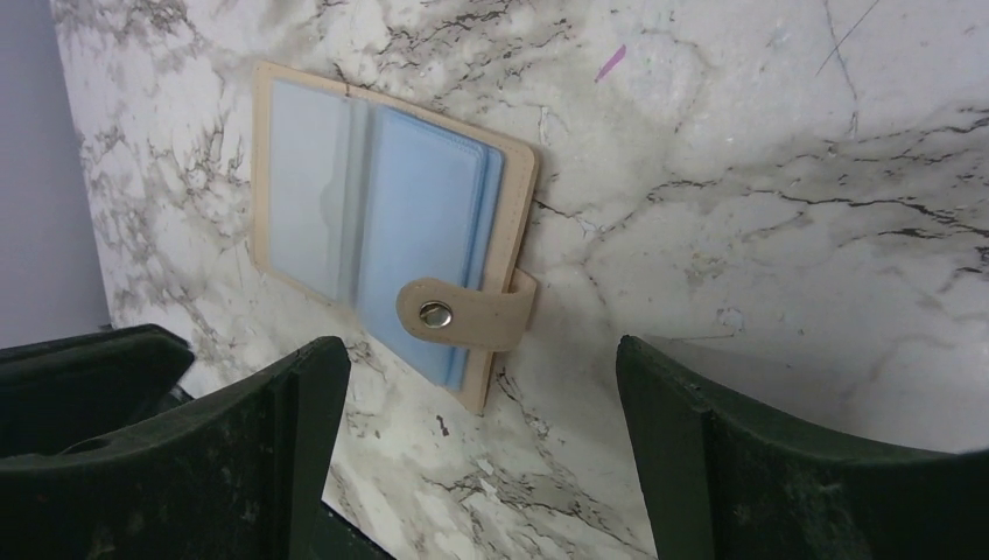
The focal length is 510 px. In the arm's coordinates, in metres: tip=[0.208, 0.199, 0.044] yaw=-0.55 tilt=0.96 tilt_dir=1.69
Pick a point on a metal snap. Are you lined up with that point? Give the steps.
Metal snap: pixel (434, 312)
Going straight down, the gripper lands at: (544, 326)
Error right in the image ≈ -0.016 m
Error up in the image ≈ 0.008 m
Image right, in the arm's axes = (cos(yaw), sin(yaw)) = (cos(-0.55), sin(-0.55)) = (0.853, -0.523)
Image up, in the arm's axes = (-sin(yaw), cos(yaw)) = (0.523, 0.853)
Move = error right * image right + error up * image up = -0.016 * (0.853, -0.523) + 0.008 * (0.523, 0.853) = (-0.009, 0.015) m
Target = tip + move = (0.208, 0.199) + (-0.009, 0.015) = (0.199, 0.214) m
Distance to move = sqrt((-0.009)^2 + 0.015^2) = 0.017 m
Lined up (within 0.02 m)? 0.017 < 0.02, so yes
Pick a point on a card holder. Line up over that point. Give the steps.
Card holder: pixel (393, 187)
Going straight down, the gripper lands at: (544, 326)
Error right in the image ≈ -0.073 m
Error up in the image ≈ 0.048 m
Image right, in the arm's axes = (cos(yaw), sin(yaw)) = (cos(-0.55), sin(-0.55)) = (0.853, -0.523)
Image up, in the arm's axes = (-sin(yaw), cos(yaw)) = (0.523, 0.853)
Move = error right * image right + error up * image up = -0.073 * (0.853, -0.523) + 0.048 * (0.523, 0.853) = (-0.037, 0.079) m
Target = tip + move = (0.208, 0.199) + (-0.037, 0.079) = (0.171, 0.278) m
Distance to move = sqrt((-0.037)^2 + 0.079^2) = 0.087 m
Lined up before the move (within 0.02 m)? 0.087 >= 0.02, so no
